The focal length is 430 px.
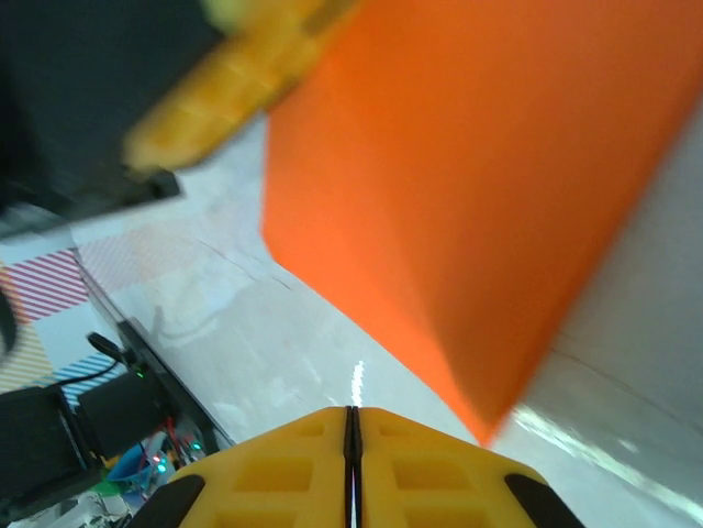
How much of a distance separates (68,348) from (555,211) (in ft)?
2.369

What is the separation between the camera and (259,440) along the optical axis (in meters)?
0.073

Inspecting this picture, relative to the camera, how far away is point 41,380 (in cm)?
61.6

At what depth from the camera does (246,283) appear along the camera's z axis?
18.1 cm

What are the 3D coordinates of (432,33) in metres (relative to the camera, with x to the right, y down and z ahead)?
(0.016, -0.043, 0.079)

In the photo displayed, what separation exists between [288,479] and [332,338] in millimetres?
75

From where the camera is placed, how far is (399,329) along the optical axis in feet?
0.381

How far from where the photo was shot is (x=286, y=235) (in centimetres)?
14.3

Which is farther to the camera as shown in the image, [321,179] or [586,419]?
[321,179]

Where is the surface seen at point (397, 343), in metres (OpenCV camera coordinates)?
(0.014, 0.022, 0.119)

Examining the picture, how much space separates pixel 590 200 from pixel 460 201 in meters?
0.025

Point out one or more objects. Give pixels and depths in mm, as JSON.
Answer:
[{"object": "plane", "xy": [471, 187], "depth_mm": 84}]

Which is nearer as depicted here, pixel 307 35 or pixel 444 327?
pixel 307 35

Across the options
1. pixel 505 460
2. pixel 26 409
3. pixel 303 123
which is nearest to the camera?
pixel 505 460

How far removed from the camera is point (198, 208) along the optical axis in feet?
0.633

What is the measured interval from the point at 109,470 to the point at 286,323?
0.937 ft

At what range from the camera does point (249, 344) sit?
204 mm

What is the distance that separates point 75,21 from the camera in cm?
5.8
